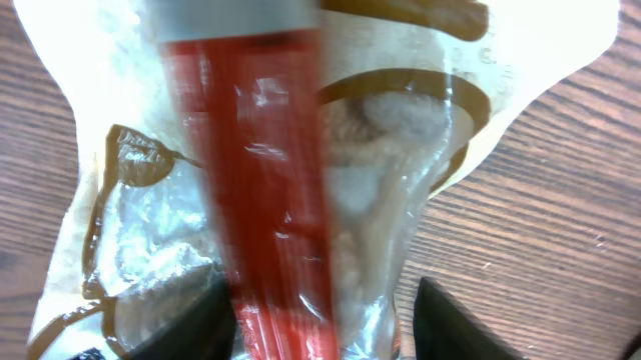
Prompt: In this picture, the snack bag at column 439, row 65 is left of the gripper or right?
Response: Right.

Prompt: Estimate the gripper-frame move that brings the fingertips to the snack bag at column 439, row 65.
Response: Right 3.6 cm, up 6.1 cm, forward 3.0 cm.

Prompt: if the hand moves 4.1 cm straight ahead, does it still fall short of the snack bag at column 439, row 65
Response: No.

